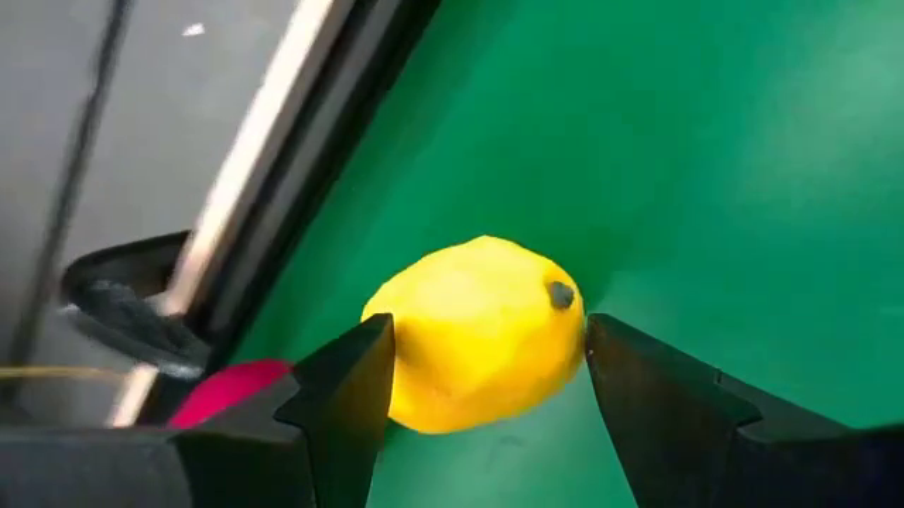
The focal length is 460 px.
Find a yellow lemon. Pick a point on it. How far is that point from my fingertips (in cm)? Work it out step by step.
Where the fingertips would meet: pixel (497, 338), depth ~ 11.0 cm
Yellow lemon: pixel (480, 332), depth ~ 10.3 cm
Forward = object depth - fingertip depth = 10.3 - 11.0 = -0.7 cm
Right of the fingertips ~ -0.4 cm
Down from the fingertips ~ -0.2 cm
Distance = sqrt(forward**2 + right**2 + down**2) = sqrt((-0.7)**2 + (-0.4)**2 + (-0.2)**2) = 0.8 cm
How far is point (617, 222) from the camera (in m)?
0.127
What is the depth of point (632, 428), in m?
0.086
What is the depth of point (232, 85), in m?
1.322
